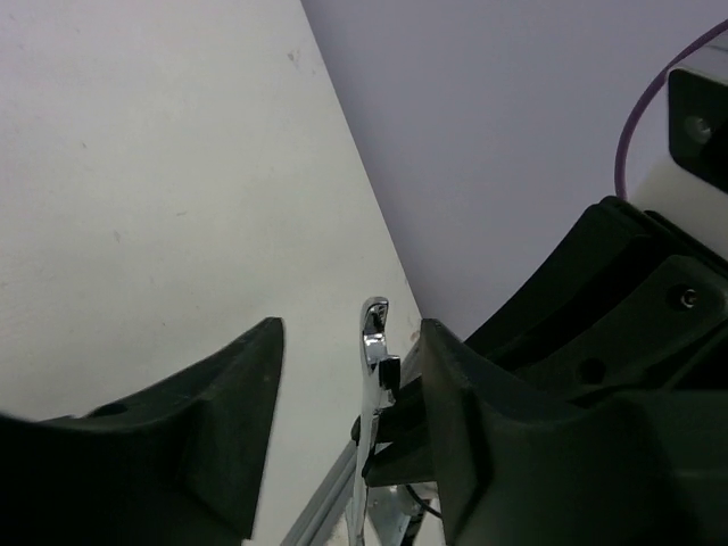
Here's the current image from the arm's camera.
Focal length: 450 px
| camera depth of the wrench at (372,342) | 124 mm |
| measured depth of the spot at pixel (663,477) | 31 mm |
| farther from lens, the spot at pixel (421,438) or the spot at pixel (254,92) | The spot at pixel (254,92) |
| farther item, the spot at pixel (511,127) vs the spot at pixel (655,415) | The spot at pixel (511,127) |
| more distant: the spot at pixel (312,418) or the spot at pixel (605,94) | The spot at pixel (605,94) |
